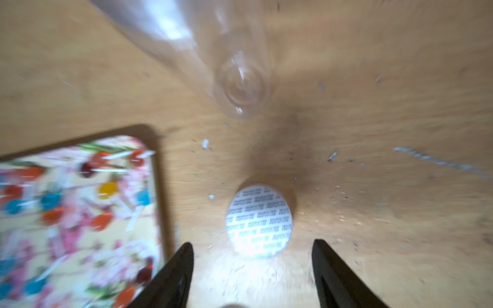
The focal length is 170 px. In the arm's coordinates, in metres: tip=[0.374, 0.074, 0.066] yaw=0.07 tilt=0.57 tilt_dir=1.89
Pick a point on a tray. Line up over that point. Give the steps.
Tray: at (153, 221)
Going straight down, the gripper lands at: (258, 225)
Offset right in the picture ≈ -0.099 m
Offset up in the picture ≈ -0.004 m
Picture right, in the arm's axes = (cos(yaw), sin(yaw)) = (cos(0.07), sin(0.07)) = (0.998, 0.070)
Picture up, in the arm's axes = (-sin(yaw), cos(yaw)) = (-0.070, 0.998)
Move = offset right * picture right + offset up * picture up = -0.099 * (0.998, 0.070) + (-0.004) * (-0.070, 0.998) = (-0.099, -0.011) m
Target = tip + move = (0.374, 0.074) + (-0.099, -0.011) = (0.275, 0.063) m
Length of the move = sqrt((-0.099)^2 + (-0.011)^2) = 0.100 m
Lined up to begin with (within 0.02 m)? 0.100 >= 0.02, so no
